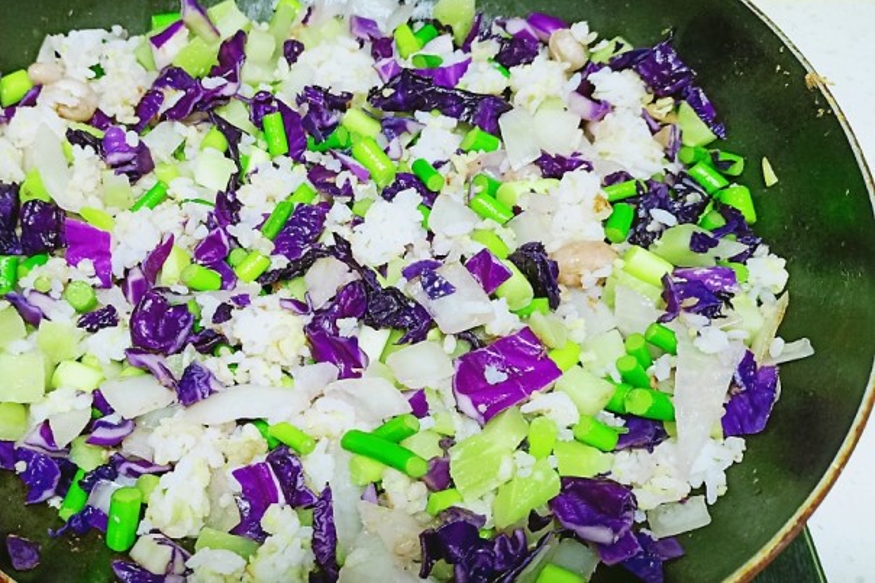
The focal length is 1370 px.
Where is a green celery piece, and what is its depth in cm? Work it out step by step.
Location: (487, 454)
Edge pixels: (458, 489), (520, 414)
Span in the image = √((520 - 458)² + (489 - 414)²) = 97 px
Real span ≈ 2.5 cm
Distance = focal length × real span / span in the image = 1370 × 2.5 / 97 = 35.3 cm
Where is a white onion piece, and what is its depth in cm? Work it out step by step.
Location: (698, 396)
Edge pixels: (684, 477), (707, 354)
Span in the image = √((707 - 684)² + (477 - 354)²) = 125 px
Real span ≈ 3.3 cm
Distance = focal length × real span / span in the image = 1370 × 3.3 / 125 = 36.2 cm
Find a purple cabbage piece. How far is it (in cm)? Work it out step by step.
Location: (438, 99)
Edge pixels: (373, 89), (509, 109)
Span in the image = √((509 - 373)² + (109 - 89)²) = 137 px
Real span ≈ 4.2 cm
Distance = focal length × real span / span in the image = 1370 × 4.2 / 137 = 42.0 cm
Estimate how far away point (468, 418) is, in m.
0.367
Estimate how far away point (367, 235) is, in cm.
38.7
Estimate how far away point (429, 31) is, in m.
0.443
